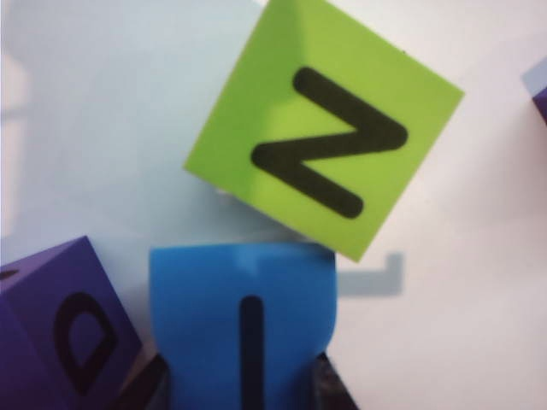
If the purple end block @ <71, 343>'s image x-coordinate (increasing rightward) were mistakenly reported using the blue block @ <244, 313>'s, would the value be too small or too large?

too large

If the purple end block @ <71, 343> were turned to face toward the blue block @ <244, 313>, which way would it face in the image, right or left?

right

